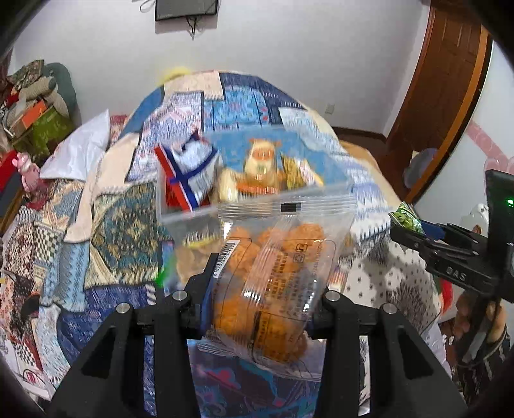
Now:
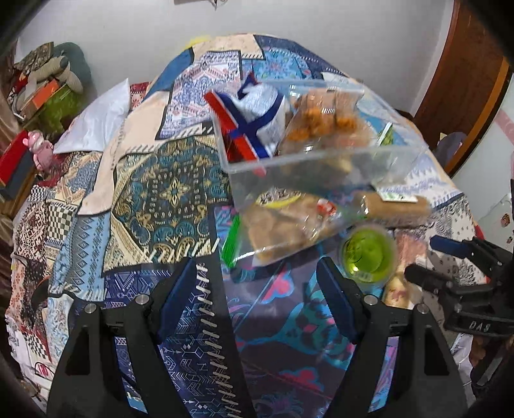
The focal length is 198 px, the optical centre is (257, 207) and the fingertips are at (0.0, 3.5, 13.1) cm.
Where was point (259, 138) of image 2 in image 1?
[190, 187]
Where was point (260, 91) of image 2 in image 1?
[196, 148]
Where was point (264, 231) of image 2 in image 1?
[187, 265]
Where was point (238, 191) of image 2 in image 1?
[173, 234]
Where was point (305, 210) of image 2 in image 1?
[216, 250]
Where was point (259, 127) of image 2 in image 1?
[190, 178]
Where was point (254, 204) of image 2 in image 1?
[182, 245]
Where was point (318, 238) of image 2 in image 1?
[222, 272]
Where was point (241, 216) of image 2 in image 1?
[173, 253]
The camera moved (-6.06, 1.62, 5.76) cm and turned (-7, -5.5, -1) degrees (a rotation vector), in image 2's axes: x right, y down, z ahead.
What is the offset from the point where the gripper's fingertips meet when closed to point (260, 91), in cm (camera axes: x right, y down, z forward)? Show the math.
Match in image 1: (196, 148)
Lens distortion: too large to triangulate
Depth by eye: about 16.3 cm
Right of the camera: about 0.3 cm
Down from the camera: about -10.9 cm
From the fingertips = (right, down, depth) - fingertips = (0.3, -10.9, 16.3) - (0.0, 3.5, 13.1) = (0.3, -14.4, 3.2) cm
Between the fingers? no
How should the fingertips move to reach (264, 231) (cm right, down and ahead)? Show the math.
Match in image 1: (187, 265)
Lens distortion: too large to triangulate
Depth by eye: about 14.0 cm
Right of the camera = (x - centre x) * depth / focal length = (264 - 257) * 14.0 / 198 = 0.5 cm
Down from the camera = (y - centre y) * depth / focal length = (231 - 207) * 14.0 / 198 = 1.7 cm
From the fingertips = (right, down, depth) - fingertips = (0.5, 1.7, 14.0) - (0.0, 3.5, 13.1) = (0.5, -1.8, 0.9) cm
Between the fingers? maybe
